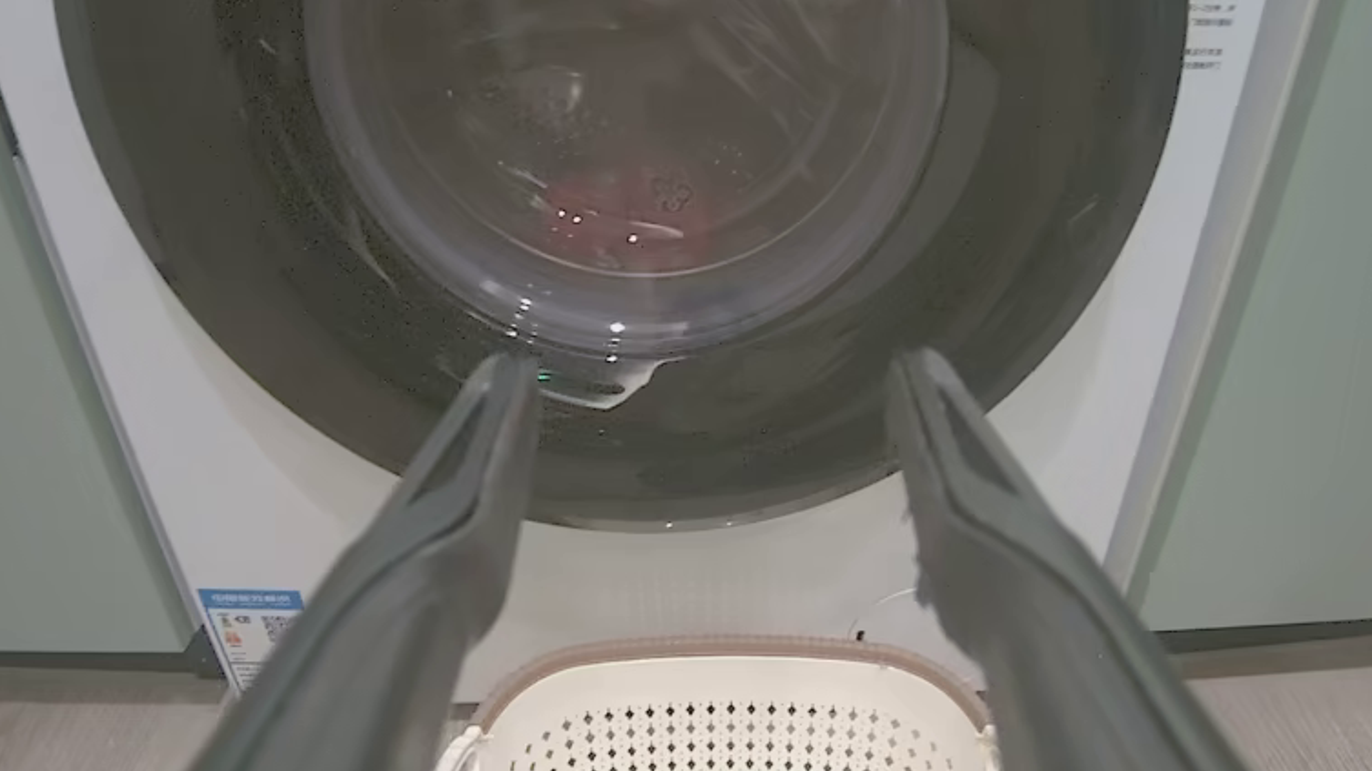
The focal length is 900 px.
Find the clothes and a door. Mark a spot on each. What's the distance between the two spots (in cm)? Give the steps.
Clothes: at (618, 208), depth ≈ 47.7 cm
Door: at (715, 367), depth ≈ 47.1 cm
Gap across the image ≈ 9.8 cm
Depth gap = 47.7 − 47.1 = 0.6 cm
Total distance = √(gap across the image² + depth gap²) = √(9.8² + 0.6²) = 9.8 cm
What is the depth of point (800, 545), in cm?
56.4
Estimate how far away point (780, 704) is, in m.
0.551
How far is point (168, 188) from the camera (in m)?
0.402
